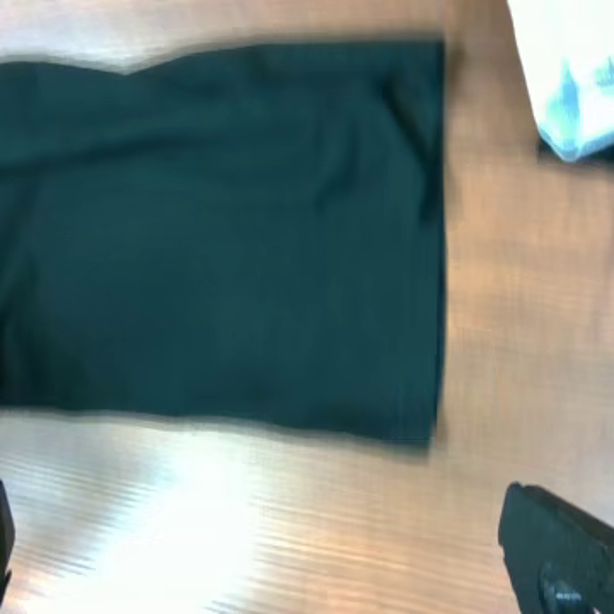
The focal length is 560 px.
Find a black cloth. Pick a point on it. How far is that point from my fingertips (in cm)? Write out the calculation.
Where the fingertips would meet: at (266, 508), depth ≈ 9.5 cm
Black cloth: at (55, 236), depth ≈ 39.7 cm
Forward = object depth − fingertip depth = 39.7 − 9.5 = 30.2 cm
Right of the fingertips ≈ -15.2 cm
Down from the fingertips ≈ -8.5 cm
Distance = √(forward² + right² + down²) = √(30.2² + (-15.2)² + (-8.5)²) = 34.9 cm
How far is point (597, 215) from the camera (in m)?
0.30
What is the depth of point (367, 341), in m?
0.34
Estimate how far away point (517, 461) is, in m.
0.32
